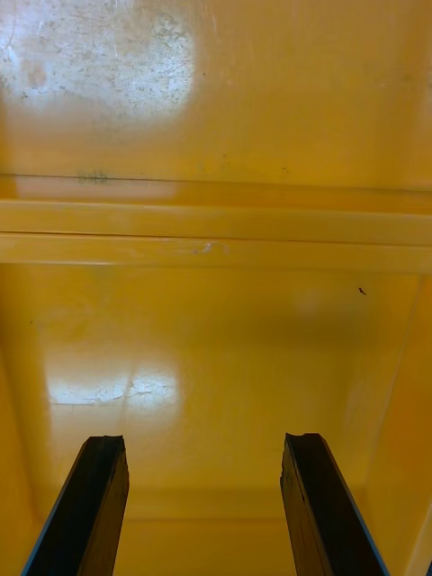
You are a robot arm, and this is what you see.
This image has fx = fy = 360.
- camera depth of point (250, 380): 27.3 cm.
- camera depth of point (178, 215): 16.4 cm.
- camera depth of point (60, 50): 19.3 cm.
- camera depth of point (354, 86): 20.4 cm.
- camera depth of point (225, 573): 30.3 cm.
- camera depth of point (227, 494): 31.7 cm.
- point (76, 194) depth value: 19.2 cm.
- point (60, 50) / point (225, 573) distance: 40.9 cm.
